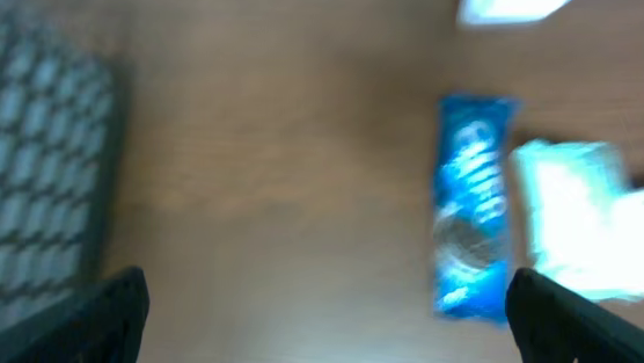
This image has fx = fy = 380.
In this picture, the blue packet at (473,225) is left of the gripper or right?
right
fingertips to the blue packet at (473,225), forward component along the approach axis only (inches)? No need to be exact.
around 7 in
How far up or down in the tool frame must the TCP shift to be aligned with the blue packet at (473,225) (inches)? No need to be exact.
down: 4 in
